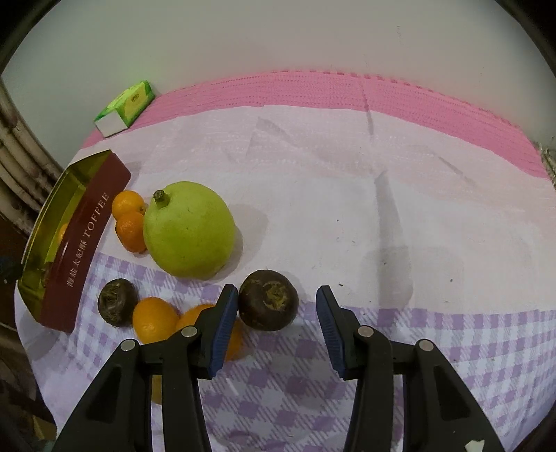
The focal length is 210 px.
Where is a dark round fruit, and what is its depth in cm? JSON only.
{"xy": [269, 300], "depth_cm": 11.2}
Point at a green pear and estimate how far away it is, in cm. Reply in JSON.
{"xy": [188, 225], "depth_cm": 11.3}
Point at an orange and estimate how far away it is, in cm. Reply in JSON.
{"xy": [155, 317], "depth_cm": 11.4}
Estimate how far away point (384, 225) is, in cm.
14.8
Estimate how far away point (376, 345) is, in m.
0.067
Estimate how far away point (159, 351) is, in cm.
6.9
